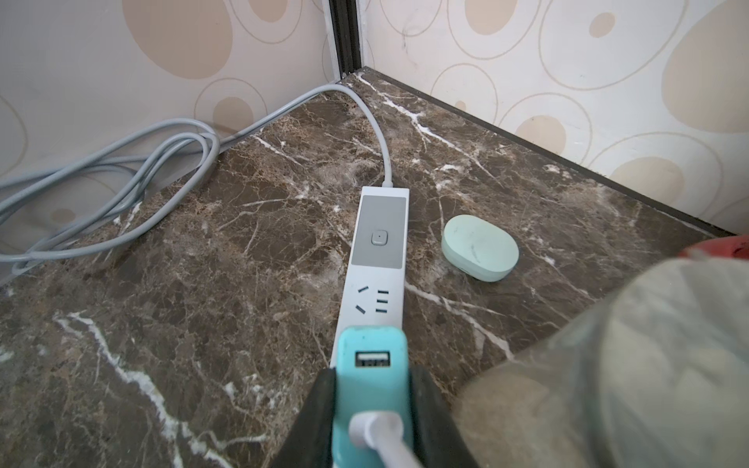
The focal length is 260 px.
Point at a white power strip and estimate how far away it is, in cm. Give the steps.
Position in the image: (375, 273)
Edges: (346, 274), (404, 284)
Size in pixels = sqrt((404 - 346)^2 + (284 - 274)^2) = 59 px
Physical size ≈ 4.3 cm
Depth = focal length * physical size / size in pixels = 260 * 4.3 / 59 = 18.9 cm
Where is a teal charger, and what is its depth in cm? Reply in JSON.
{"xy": [373, 348], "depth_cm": 9.2}
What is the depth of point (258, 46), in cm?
36.1
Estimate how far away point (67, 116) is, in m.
0.27
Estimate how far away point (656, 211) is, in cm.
24.5
